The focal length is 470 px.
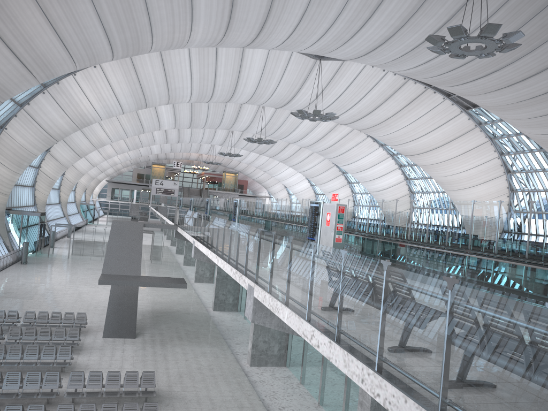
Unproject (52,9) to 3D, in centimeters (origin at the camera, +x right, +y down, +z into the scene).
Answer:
(-953, -843, 2044)

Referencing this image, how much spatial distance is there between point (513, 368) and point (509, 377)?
0.07 m

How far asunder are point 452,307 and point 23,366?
57.7 feet

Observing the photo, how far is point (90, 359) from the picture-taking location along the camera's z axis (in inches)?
720

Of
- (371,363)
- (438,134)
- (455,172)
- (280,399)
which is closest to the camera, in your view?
(371,363)

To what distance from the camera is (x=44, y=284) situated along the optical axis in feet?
104

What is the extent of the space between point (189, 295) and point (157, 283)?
13170 millimetres

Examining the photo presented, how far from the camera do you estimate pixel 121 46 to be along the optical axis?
24766mm

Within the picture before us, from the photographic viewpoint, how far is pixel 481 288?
3.26 meters

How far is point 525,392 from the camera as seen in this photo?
2822mm

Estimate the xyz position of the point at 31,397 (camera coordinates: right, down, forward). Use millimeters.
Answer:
(-6969, 5521, 13658)

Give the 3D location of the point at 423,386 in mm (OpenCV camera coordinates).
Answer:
(1187, 1442, 3779)

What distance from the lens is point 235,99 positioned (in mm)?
45572

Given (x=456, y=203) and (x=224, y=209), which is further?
(x=224, y=209)

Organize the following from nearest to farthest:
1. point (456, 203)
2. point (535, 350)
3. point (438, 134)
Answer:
point (535, 350) < point (456, 203) < point (438, 134)

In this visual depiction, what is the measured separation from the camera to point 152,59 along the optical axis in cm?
3703

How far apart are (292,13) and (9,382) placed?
20.8 m

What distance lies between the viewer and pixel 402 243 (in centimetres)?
1289

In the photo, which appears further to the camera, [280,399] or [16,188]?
[16,188]

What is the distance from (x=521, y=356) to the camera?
113 inches

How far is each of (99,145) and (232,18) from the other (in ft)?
129

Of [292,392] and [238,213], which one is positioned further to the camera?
[238,213]

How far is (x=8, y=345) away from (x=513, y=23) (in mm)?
28994
